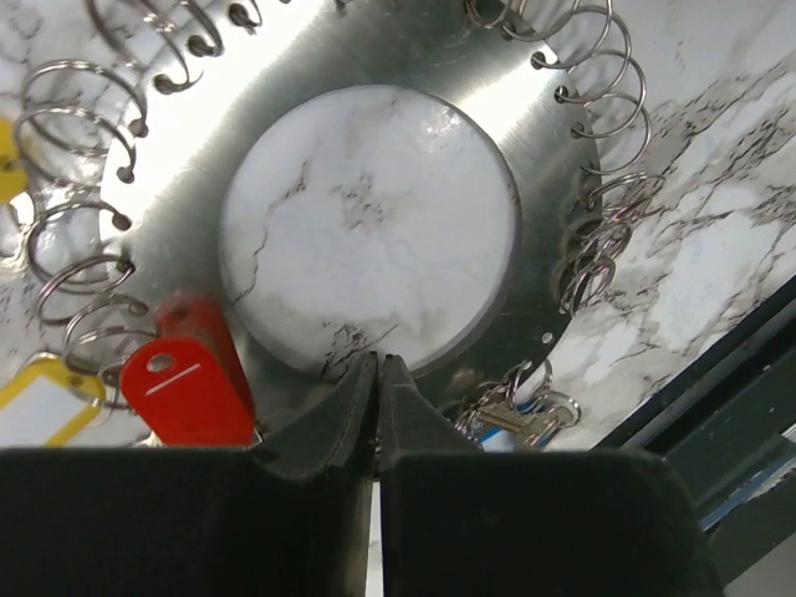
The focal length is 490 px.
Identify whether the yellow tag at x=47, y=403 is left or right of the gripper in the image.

Left for the yellow tag at x=47, y=403.

